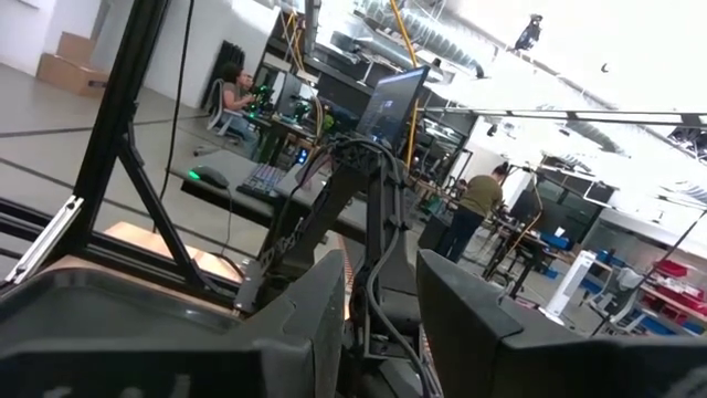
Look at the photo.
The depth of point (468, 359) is 7.5 cm.
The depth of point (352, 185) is 56.4 cm.
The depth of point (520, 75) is 409.1 cm.
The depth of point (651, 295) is 433.4 cm.
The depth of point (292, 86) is 374.9 cm.
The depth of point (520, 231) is 415.8 cm.
